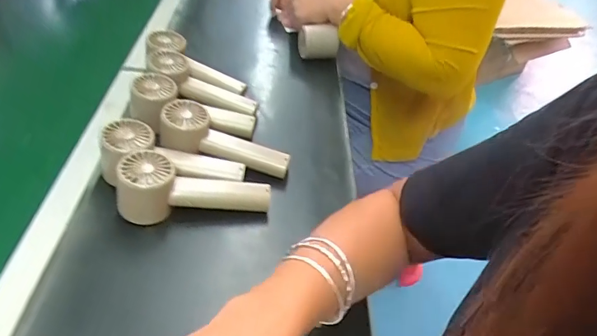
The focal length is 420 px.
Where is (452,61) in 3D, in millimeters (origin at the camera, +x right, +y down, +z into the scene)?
(235, -162, 642)

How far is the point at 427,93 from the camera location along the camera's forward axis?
695mm

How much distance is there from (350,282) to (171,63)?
414 millimetres

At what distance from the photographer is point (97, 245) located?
41.0cm

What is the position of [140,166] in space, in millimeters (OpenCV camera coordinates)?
(-160, -1, 426)

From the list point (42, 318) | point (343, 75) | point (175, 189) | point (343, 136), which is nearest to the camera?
point (42, 318)

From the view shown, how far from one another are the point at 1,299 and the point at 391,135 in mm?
645

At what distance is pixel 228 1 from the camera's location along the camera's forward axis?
2.882 ft

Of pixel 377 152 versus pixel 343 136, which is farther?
pixel 377 152

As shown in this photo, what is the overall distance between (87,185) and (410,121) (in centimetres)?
54.6

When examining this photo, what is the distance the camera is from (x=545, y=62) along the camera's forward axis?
84.64 inches

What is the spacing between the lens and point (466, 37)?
1.976ft

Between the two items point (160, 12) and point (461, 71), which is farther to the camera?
point (160, 12)

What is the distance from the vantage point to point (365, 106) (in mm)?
843

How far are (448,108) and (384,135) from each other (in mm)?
127

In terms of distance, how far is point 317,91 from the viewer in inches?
27.11

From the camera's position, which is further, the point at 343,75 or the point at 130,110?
the point at 343,75

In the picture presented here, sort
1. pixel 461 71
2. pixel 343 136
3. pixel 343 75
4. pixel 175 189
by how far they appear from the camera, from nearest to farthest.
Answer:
pixel 175 189 → pixel 343 136 → pixel 461 71 → pixel 343 75

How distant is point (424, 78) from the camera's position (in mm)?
671

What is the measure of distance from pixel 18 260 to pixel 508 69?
6.316 ft

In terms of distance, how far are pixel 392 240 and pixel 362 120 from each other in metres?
0.527

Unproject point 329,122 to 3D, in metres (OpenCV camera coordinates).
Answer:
(0.046, -0.068, 0.623)

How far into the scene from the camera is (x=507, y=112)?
2.009 metres
